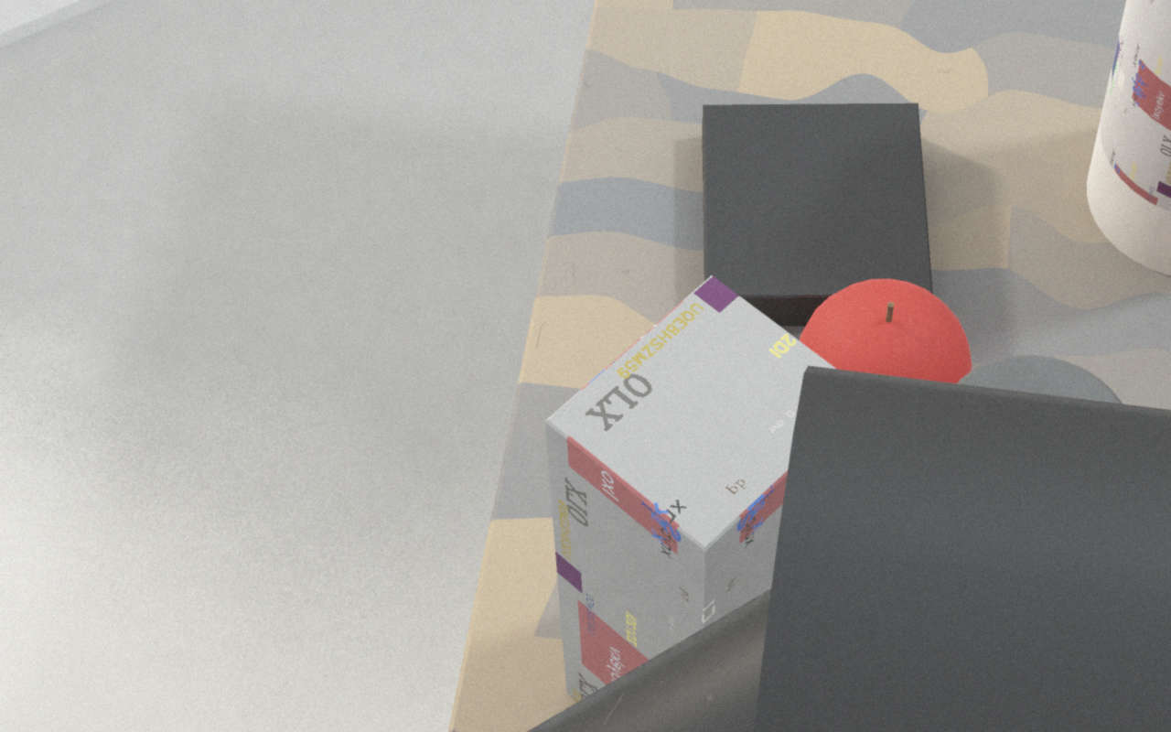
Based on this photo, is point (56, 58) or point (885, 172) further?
point (56, 58)

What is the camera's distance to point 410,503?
1.822 m

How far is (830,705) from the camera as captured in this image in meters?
0.395

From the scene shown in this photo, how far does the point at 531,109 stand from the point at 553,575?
1101 mm

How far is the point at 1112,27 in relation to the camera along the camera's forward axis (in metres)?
1.110

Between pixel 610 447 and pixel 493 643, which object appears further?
pixel 493 643

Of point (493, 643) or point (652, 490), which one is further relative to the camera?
point (493, 643)

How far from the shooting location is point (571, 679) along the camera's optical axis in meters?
0.920

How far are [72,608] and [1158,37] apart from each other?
1.066 m

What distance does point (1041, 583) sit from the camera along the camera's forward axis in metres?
0.393

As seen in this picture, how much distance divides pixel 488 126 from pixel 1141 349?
106.4 centimetres

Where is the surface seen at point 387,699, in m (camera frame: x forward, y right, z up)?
(1.734, -0.137, -0.231)

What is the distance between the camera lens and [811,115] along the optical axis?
105.9 cm

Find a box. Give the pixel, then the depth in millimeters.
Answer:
(812,201), 1033 millimeters

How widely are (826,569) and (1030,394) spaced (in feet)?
0.205

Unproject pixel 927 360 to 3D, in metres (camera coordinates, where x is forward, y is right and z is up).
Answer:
(0.945, 0.129, 0.002)

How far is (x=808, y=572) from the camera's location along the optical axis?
0.397 metres

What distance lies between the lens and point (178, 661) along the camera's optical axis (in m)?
1.756
